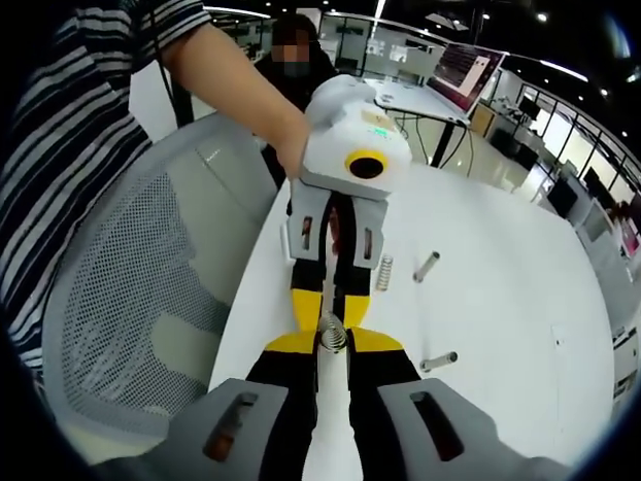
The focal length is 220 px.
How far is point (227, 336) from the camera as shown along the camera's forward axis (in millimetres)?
215

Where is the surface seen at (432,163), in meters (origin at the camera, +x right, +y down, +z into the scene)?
(0.440, -0.303, 0.741)

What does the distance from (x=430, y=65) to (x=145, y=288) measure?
19.157ft

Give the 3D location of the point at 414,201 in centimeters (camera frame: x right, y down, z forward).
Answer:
(18.7, -7.8, 40.1)

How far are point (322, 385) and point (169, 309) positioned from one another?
7.60 inches

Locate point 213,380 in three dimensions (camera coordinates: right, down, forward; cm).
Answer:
(-11.6, 15.2, 17.9)

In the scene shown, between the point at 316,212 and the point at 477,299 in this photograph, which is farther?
the point at 477,299

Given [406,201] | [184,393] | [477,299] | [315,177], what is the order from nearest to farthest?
[315,177] → [184,393] → [477,299] → [406,201]

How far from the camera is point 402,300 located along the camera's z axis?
262mm

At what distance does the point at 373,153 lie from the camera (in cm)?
11.6

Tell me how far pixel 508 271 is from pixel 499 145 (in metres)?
4.76

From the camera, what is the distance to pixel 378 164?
0.12 meters

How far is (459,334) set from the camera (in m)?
0.23

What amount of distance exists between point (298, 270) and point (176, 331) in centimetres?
18.7

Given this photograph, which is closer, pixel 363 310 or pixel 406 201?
pixel 363 310

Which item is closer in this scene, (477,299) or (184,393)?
(184,393)

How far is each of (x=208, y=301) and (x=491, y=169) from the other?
12.097 ft

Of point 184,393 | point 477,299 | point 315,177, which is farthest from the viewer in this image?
point 477,299

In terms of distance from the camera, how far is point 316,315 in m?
0.15

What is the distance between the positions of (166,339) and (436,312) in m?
0.34

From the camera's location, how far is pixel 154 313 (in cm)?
18.4

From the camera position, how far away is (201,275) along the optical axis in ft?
0.82

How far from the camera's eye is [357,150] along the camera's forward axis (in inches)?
4.58
